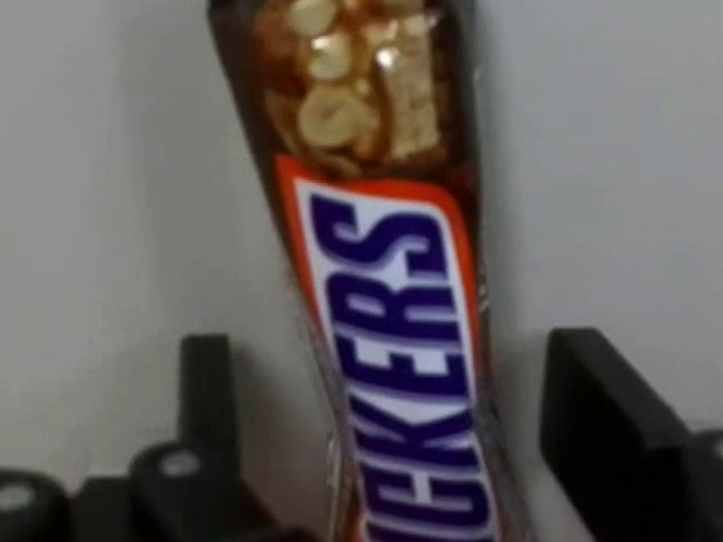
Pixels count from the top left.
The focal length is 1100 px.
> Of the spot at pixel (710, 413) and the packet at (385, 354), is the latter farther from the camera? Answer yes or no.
no
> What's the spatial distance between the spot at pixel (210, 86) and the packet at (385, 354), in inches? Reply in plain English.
In the real scene, the spot at pixel (210, 86) and the packet at (385, 354) are separated by 1.8 in, point to point.
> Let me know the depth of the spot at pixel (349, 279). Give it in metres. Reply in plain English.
The depth of the spot at pixel (349, 279) is 0.152 m.
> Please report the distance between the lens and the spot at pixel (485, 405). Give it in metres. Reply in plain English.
Seen from the camera, the spot at pixel (485, 405) lies at a depth of 0.161 m.
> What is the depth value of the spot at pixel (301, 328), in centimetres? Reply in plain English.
The spot at pixel (301, 328) appears at a camera distance of 16.4 cm.
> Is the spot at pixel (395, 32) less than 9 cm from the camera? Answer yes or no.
no
